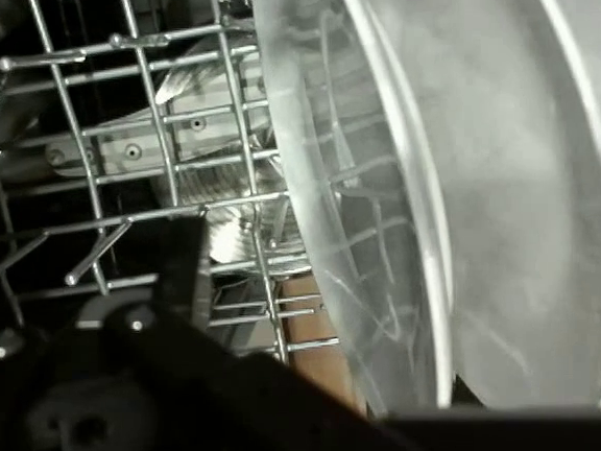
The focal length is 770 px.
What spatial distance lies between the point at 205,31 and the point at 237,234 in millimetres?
109

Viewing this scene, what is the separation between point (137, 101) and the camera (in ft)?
1.30

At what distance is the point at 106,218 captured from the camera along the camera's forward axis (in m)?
0.39

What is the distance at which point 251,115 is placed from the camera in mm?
381

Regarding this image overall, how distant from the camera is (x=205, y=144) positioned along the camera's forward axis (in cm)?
39.4

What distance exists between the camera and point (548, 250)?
0.22 metres

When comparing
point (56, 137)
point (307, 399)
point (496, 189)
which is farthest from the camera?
point (56, 137)

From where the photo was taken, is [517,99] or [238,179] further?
[238,179]

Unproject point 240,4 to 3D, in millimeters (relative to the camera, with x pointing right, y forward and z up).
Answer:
(-29, 366, 108)

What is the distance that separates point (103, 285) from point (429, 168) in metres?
0.23

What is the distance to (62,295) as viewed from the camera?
387mm

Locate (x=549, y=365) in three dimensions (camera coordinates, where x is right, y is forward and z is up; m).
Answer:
(0.072, 0.228, -0.040)

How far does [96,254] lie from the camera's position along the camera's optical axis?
1.199 feet

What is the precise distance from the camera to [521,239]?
0.23m

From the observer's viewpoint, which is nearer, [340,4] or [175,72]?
[340,4]

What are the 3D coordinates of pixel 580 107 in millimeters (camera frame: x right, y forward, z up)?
(65, 177, 28)

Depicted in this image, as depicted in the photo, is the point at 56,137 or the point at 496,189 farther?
the point at 56,137

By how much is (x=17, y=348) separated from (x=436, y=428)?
5.8 cm

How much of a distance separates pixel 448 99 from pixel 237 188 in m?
0.17

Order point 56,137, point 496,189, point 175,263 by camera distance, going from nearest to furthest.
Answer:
point 175,263, point 496,189, point 56,137

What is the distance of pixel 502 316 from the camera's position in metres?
0.24

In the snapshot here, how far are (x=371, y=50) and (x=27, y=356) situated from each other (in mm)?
110

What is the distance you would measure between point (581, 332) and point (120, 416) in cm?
13.8
